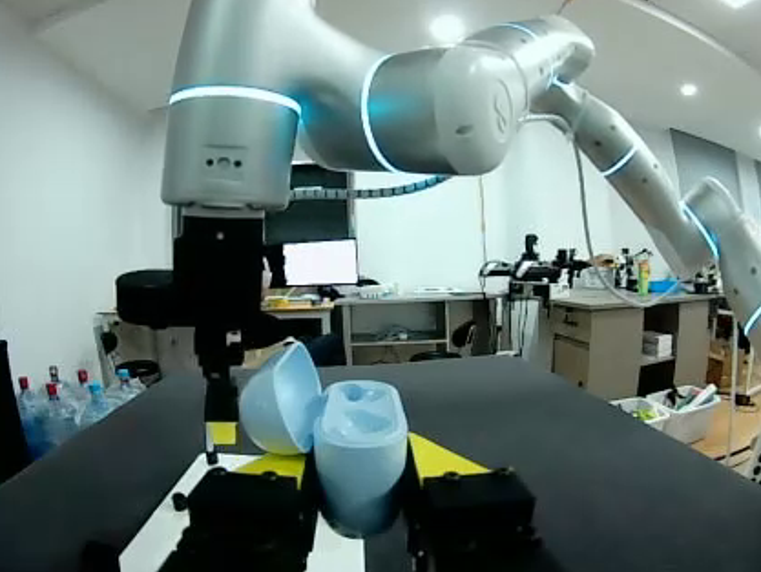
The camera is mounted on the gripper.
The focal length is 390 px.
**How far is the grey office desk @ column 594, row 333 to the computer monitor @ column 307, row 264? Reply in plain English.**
The grey office desk @ column 594, row 333 and the computer monitor @ column 307, row 264 are 1797 mm apart.

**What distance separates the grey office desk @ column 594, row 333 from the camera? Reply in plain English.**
The grey office desk @ column 594, row 333 has a depth from the camera of 1432 mm.

